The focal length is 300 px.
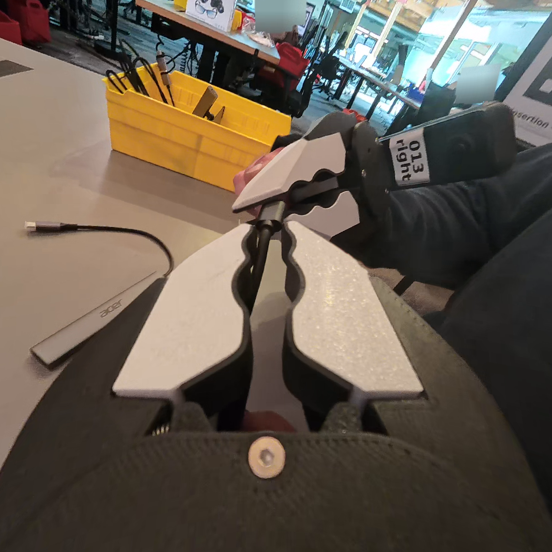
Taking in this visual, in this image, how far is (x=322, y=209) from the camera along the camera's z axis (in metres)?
0.18

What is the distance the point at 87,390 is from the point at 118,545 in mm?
31

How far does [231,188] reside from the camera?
49.2 centimetres

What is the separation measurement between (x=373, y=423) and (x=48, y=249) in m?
0.34

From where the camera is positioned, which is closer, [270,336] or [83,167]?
[270,336]

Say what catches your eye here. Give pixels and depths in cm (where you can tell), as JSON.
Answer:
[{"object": "slim grey hub", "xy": [93, 321]}, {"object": "black USB-C cable", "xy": [258, 264]}, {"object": "yellow bin", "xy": [182, 141], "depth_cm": 43.4}, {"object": "grey table", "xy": [9, 144], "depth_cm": 37.3}]

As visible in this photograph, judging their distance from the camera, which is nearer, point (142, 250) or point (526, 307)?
point (526, 307)

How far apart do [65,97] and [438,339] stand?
2.351 ft

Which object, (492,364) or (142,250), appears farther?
(142,250)

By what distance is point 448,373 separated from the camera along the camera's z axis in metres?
0.07

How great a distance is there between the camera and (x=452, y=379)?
0.223 ft

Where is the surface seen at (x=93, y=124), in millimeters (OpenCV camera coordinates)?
(-319, -268, 491)

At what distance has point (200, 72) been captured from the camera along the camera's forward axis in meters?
1.60

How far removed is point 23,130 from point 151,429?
1.789 ft

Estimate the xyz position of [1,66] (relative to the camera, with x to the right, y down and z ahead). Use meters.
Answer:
(-0.517, -0.395, 0.515)

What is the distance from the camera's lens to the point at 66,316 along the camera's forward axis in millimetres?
254

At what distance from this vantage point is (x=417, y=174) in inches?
8.84

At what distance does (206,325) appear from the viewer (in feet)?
0.26
